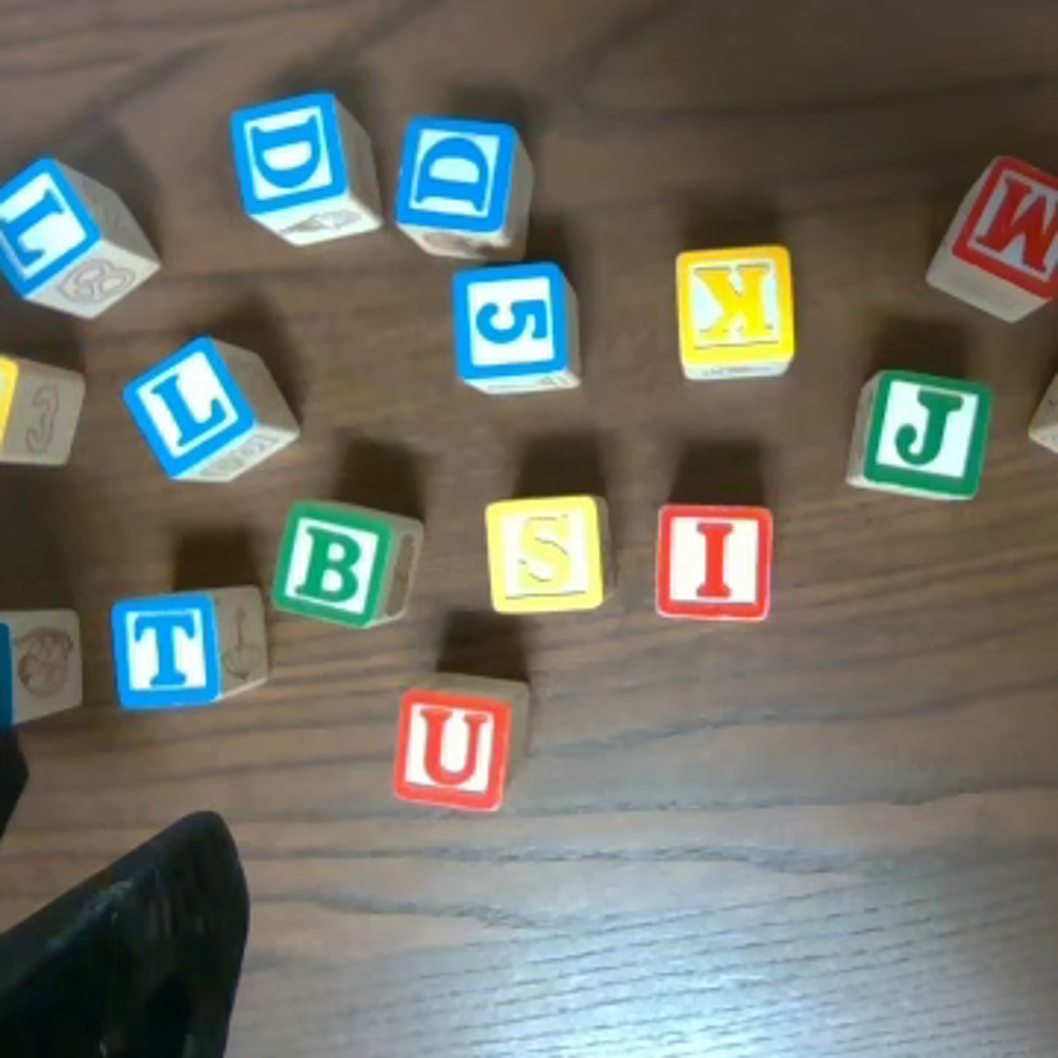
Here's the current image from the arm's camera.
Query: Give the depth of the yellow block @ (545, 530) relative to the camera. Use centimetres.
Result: 25.7 centimetres
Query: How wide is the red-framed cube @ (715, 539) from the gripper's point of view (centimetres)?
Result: 3.0 centimetres
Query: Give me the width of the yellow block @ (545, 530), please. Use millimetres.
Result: 31 millimetres
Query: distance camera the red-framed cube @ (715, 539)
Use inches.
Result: 10.0 inches
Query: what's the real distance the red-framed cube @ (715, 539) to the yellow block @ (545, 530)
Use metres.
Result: 0.046 metres
